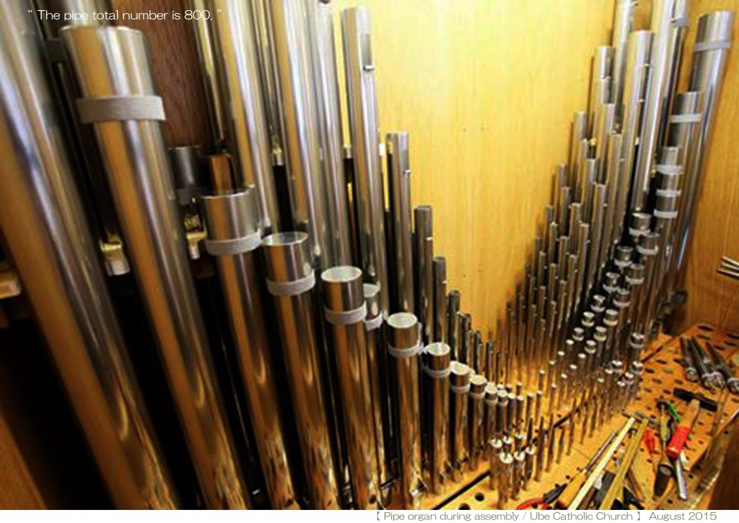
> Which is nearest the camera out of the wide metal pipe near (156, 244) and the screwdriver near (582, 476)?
The wide metal pipe
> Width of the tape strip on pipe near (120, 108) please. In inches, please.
1.0 in
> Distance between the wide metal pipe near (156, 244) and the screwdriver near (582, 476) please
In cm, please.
103.6 cm
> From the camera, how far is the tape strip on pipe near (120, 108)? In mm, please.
488 mm
